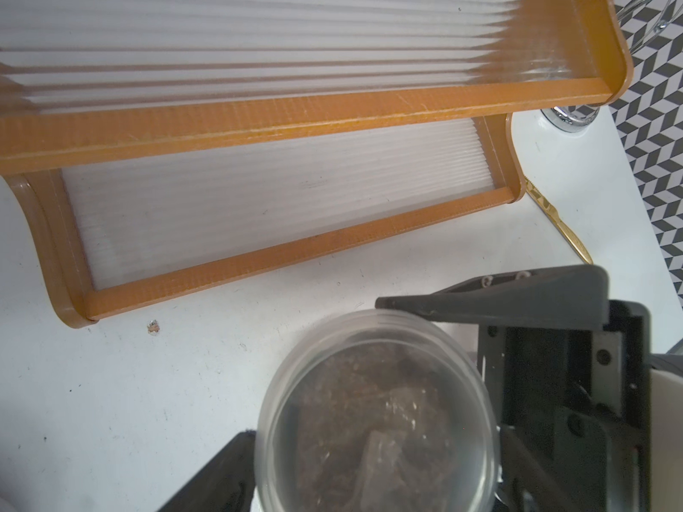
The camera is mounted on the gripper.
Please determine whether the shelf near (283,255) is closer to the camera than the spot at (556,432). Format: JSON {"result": false}
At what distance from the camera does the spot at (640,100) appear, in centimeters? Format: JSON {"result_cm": 52.6}
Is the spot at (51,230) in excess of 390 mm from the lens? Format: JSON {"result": false}
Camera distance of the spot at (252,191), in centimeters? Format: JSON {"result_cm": 31.5}
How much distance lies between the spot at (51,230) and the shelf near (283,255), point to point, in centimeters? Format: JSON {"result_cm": 17.2}
